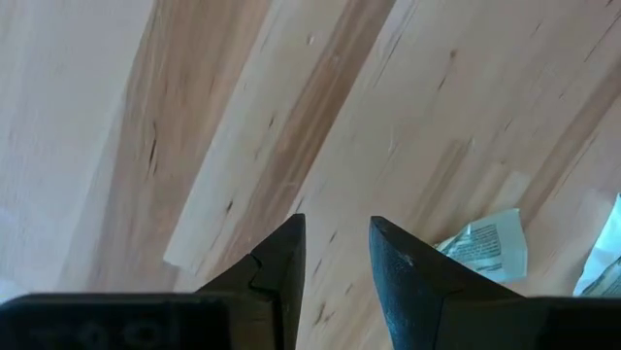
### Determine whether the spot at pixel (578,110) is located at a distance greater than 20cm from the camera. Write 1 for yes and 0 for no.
0

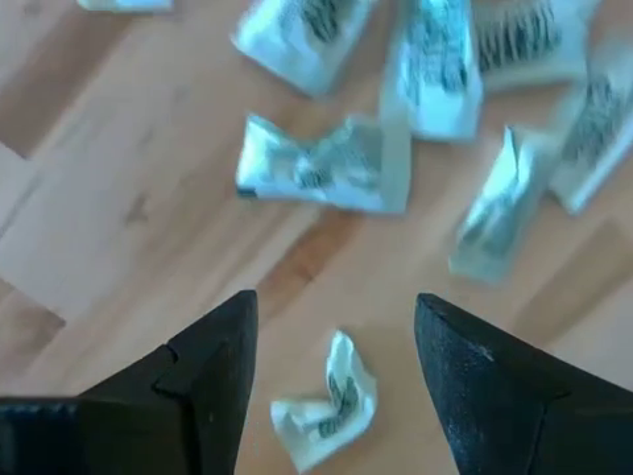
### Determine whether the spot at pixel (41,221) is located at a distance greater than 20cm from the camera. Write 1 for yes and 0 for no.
0

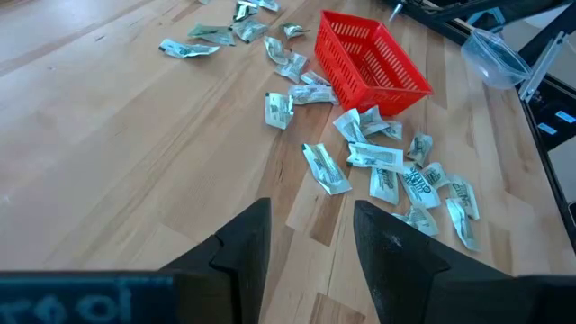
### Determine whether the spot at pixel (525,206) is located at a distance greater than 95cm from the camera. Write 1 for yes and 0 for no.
0

